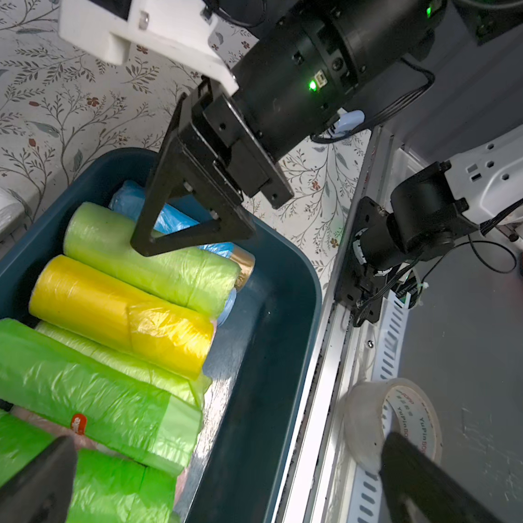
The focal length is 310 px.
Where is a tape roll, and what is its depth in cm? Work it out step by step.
Pixel: (396, 394)
Edge pixels: (344, 431), (436, 416)
Size in pixels = sqrt((436 - 344)^2 + (431 - 416)^2) = 93 px
True size: about 10.5 cm
Distance = focal length * true size / size in pixels = 310 * 10.5 / 93 = 35.0 cm
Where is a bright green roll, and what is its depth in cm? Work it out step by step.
Pixel: (188, 276)
Edge pixels: (68, 225), (229, 293)
Size in pixels = sqrt((229 - 68)^2 + (293 - 225)^2) = 175 px
True size: about 13.0 cm
Distance = focal length * true size / size in pixels = 310 * 13.0 / 175 = 23.0 cm
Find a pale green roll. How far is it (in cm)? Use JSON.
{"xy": [185, 388], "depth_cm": 23.9}
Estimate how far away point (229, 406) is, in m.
0.31
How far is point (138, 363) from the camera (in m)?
0.23
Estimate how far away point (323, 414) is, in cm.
35.1
